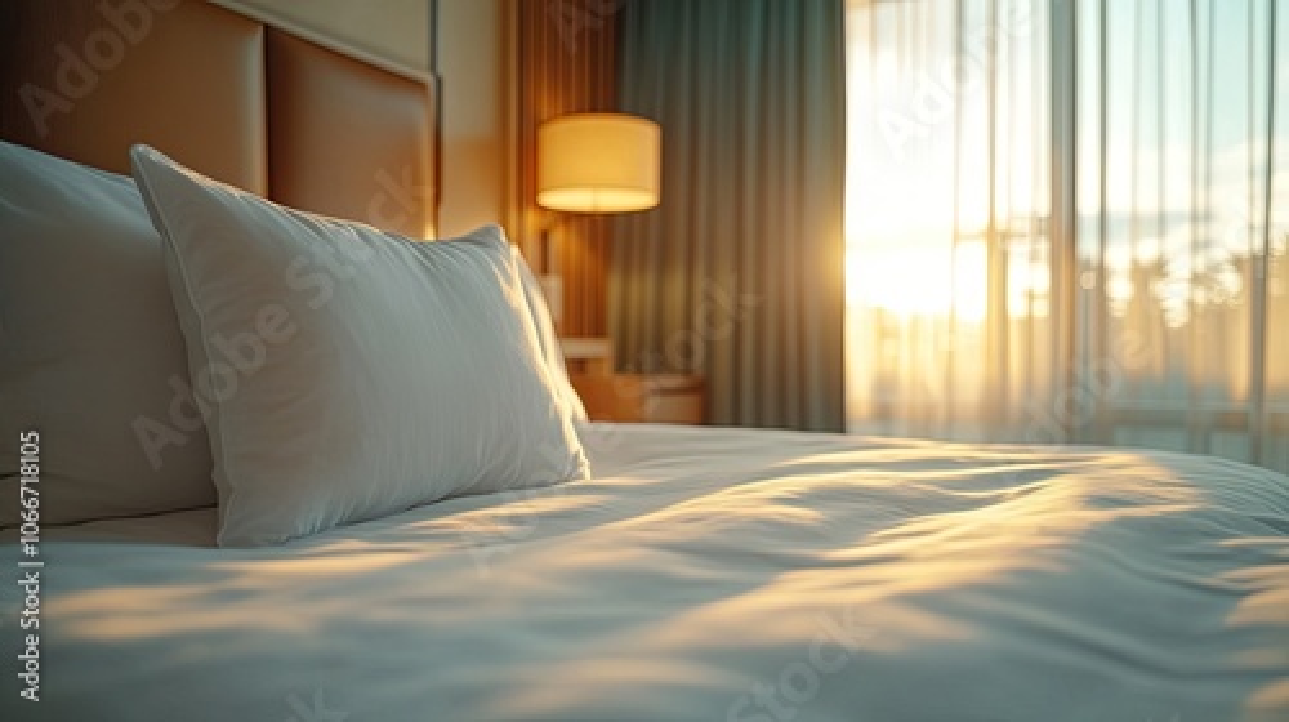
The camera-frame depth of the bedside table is 11 feet.
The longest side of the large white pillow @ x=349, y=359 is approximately 2 feet.
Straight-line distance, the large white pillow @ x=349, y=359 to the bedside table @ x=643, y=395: 7 feet.
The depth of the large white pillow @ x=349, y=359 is 5 feet.
